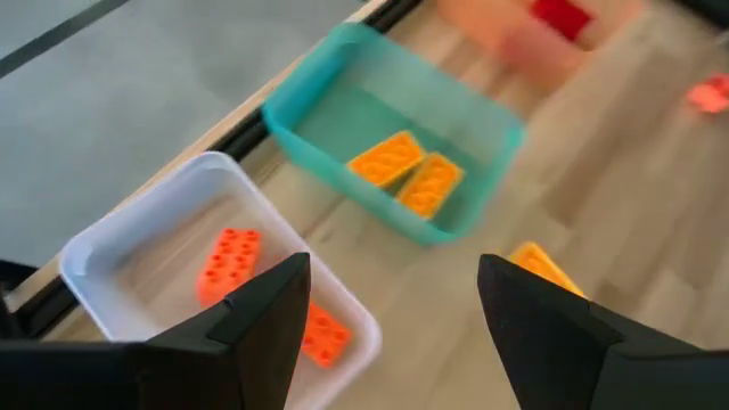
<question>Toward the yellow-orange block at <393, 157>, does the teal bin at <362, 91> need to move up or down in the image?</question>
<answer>Down.</answer>
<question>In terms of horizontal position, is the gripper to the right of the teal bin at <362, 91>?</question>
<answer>Yep.</answer>
